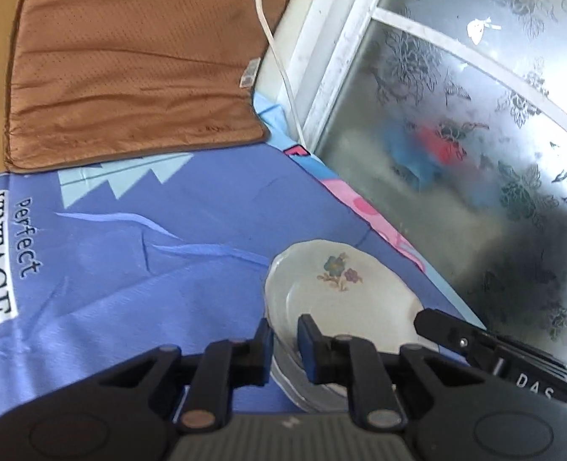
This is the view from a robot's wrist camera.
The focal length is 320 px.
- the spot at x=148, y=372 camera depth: 7.4 cm
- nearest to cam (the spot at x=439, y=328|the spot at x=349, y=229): the spot at x=439, y=328
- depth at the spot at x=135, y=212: 24.7 cm
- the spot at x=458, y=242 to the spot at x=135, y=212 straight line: 42.9 cm
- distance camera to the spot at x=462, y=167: 38.9 cm
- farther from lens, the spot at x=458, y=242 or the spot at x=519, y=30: the spot at x=458, y=242
